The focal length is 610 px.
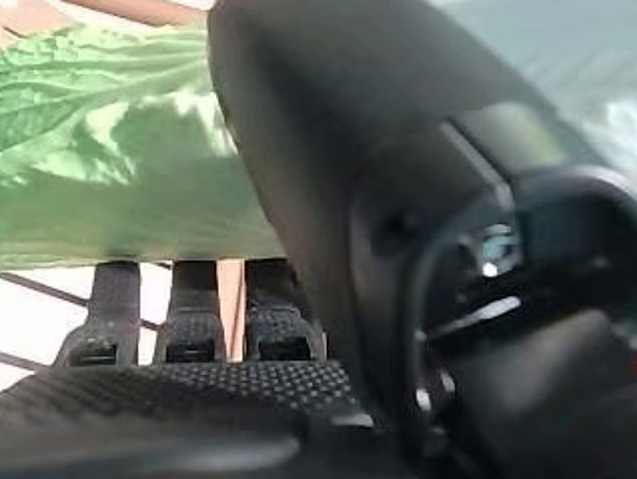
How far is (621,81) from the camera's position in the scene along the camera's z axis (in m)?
0.119

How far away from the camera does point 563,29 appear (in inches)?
4.61

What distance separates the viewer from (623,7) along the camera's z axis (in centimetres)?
11.9

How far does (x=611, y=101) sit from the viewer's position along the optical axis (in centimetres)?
12.0

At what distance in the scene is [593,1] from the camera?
4.67 inches

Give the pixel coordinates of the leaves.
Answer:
(61, 147)

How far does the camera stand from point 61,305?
566mm
